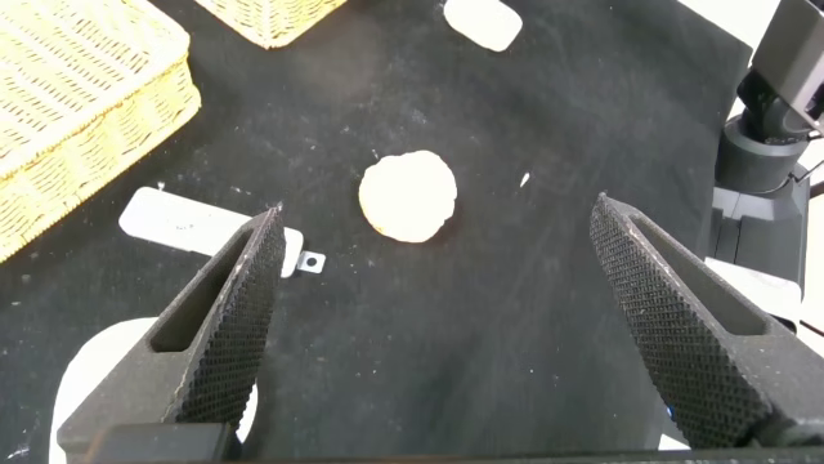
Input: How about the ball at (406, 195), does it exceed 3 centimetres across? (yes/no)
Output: yes
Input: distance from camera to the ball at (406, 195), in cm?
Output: 33.3 centimetres
